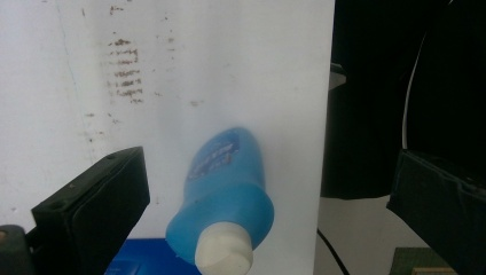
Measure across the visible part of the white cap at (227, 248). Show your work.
Physical size ≈ 3.0 cm
Edge pixels: (196, 248), (251, 248)
Apparent size = 251 - 196 = 55 px
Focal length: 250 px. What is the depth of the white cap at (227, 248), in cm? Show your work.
Depth = focal length * physical size / apparent size = 250 * 3.0 / 55 = 13.6 cm
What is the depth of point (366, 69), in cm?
34.1
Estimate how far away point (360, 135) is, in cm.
37.7
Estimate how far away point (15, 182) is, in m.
0.317
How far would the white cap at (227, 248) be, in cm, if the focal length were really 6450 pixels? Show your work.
Depth = focal length * physical size / apparent size = 6450 * 3.0 / 55 = 351.8 cm
